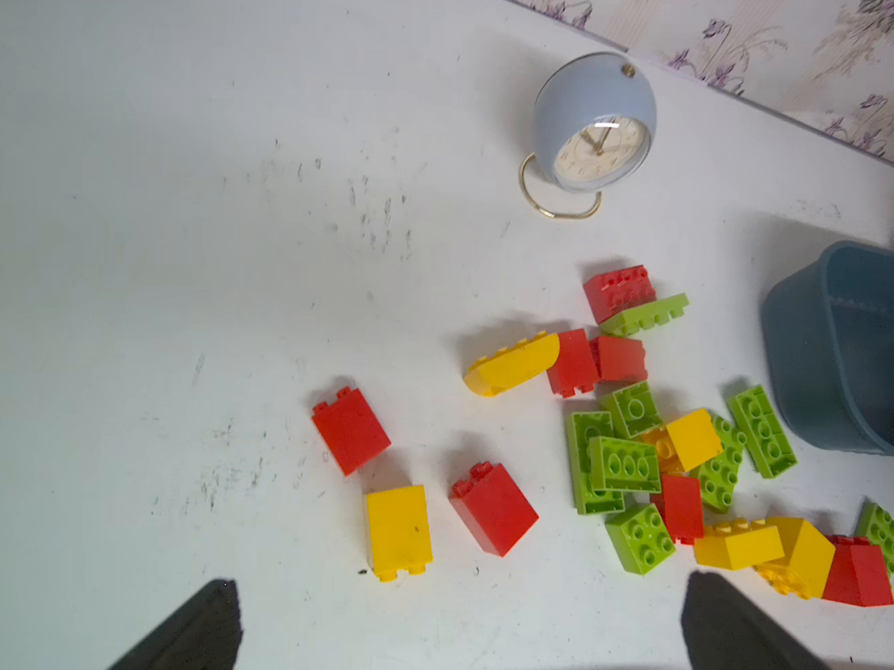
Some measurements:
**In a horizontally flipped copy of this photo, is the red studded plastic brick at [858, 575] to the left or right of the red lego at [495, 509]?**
left

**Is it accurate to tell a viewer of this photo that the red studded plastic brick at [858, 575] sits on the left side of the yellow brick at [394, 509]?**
no

